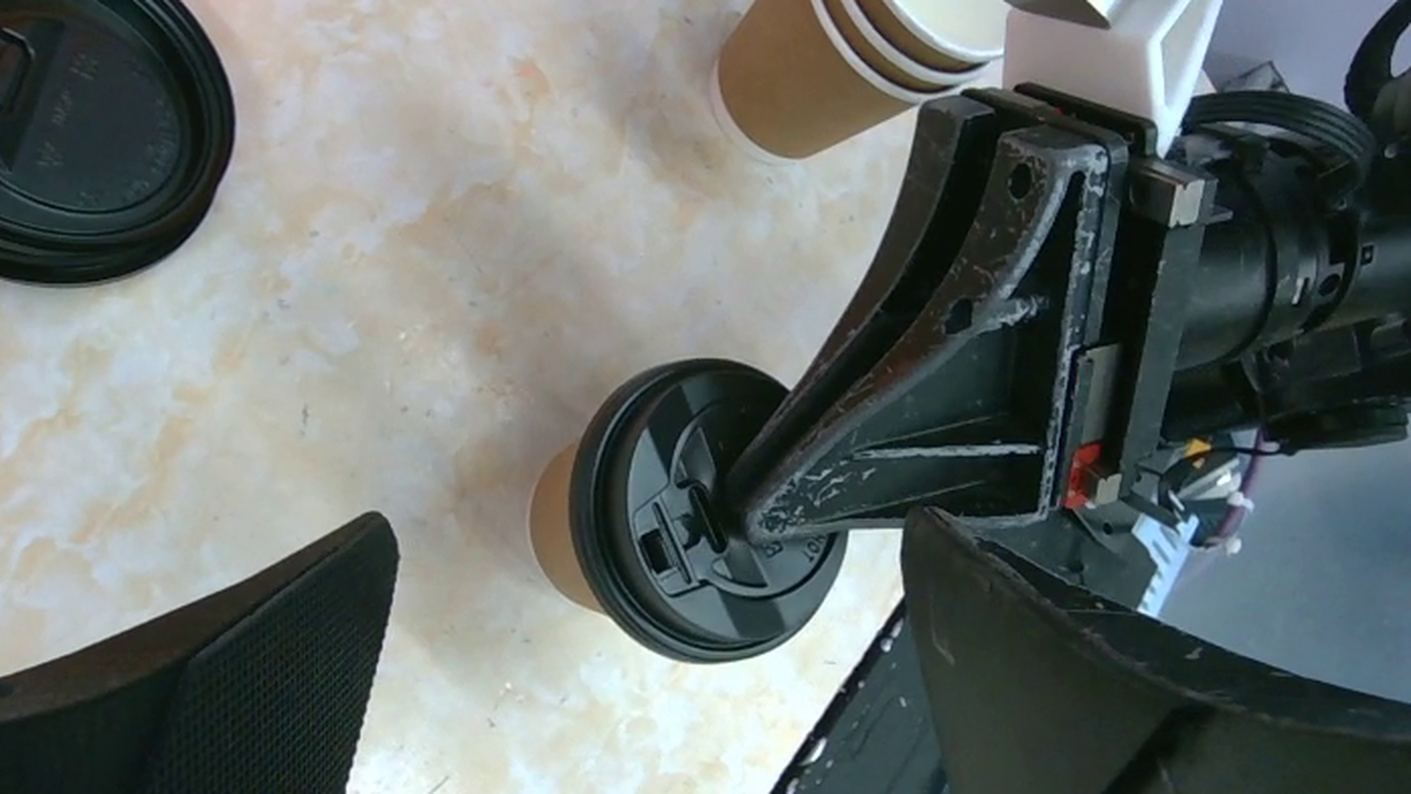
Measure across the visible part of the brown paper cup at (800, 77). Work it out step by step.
Physical span ≈ 6.5 cm
Edges: (753, 5), (842, 141)
Span in the image = √((842 - 753)² + (141 - 5)²) = 163 px
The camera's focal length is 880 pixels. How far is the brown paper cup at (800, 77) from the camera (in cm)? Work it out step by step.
Distance = focal length · physical span / span in the image = 880 · 6.5 / 163 = 35.1 cm
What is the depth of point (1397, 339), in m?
0.346
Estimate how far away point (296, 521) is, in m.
0.291
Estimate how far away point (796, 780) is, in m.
0.359
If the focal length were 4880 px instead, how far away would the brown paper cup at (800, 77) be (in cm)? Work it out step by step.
Distance = focal length · physical span / span in the image = 4880 · 6.5 / 163 = 194.6 cm
